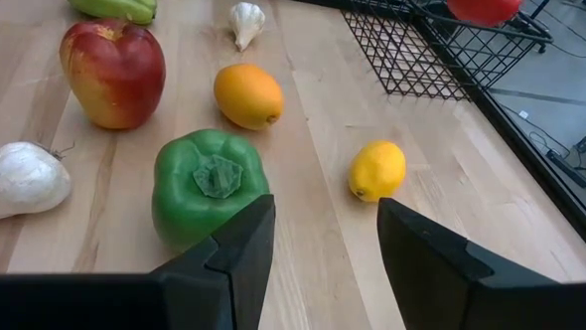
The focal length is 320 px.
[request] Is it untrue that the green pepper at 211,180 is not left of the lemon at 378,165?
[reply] yes
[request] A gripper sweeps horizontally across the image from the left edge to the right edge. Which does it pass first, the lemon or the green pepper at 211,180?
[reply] the green pepper
